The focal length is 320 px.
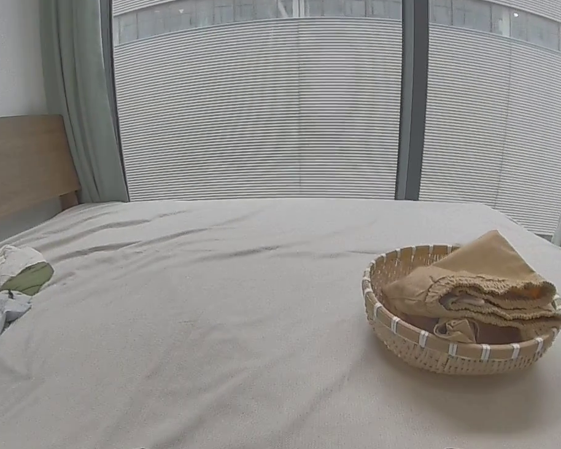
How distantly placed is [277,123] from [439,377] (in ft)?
4.316

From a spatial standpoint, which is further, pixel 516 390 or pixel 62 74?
pixel 62 74

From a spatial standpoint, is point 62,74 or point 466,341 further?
point 62,74

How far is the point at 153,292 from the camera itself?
55.8 centimetres

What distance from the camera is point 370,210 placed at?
110.4 centimetres

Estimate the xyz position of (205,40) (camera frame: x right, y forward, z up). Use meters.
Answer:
(-0.337, 1.372, 0.839)

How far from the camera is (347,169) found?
146.4 centimetres

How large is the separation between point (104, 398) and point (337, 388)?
0.273m

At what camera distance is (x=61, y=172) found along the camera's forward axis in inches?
54.28

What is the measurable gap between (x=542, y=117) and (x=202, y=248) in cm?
150.6

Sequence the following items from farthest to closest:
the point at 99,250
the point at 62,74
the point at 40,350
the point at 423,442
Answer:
the point at 62,74 → the point at 99,250 → the point at 40,350 → the point at 423,442

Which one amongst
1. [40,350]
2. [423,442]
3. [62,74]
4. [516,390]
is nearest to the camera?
[423,442]

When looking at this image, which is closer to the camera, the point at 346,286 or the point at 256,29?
the point at 346,286

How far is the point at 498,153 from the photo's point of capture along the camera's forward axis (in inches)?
48.77

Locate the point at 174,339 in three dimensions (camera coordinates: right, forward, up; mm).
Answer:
(-152, 415, -157)

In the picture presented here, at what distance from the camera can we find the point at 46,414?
0.904 feet

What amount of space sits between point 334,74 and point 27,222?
145.4 cm

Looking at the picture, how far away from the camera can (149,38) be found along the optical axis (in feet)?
4.553

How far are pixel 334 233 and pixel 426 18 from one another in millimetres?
1014

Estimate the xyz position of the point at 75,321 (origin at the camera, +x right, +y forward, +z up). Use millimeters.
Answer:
(-356, 473, -151)

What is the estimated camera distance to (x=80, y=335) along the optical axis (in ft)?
1.426

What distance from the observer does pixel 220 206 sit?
125.2 centimetres

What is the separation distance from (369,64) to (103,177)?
1.326 meters
